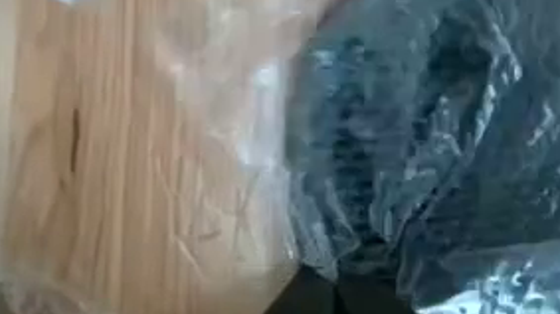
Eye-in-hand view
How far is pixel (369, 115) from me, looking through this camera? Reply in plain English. Pixel (369, 115) is at a depth of 11.7 centimeters.
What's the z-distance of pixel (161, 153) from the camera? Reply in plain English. Along the camera's viewing axis, pixel (161, 153) is 10.7 centimeters out.
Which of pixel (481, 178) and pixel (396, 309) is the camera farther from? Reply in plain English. Of pixel (481, 178) and pixel (396, 309), the one farther from the camera is pixel (481, 178).
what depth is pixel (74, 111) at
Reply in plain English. From the viewpoint of this photo, pixel (74, 111) is 10.5 centimeters away.
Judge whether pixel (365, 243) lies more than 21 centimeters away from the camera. no
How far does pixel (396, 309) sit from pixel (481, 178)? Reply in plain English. The real-world distance between pixel (481, 178) and pixel (396, 309) is approximately 4.4 centimeters.
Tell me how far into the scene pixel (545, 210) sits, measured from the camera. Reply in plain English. The camera sees pixel (545, 210) at a depth of 12.4 centimeters.
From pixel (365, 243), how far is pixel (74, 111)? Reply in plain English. From pixel (365, 243) to pixel (74, 111) it is 5.5 centimeters.
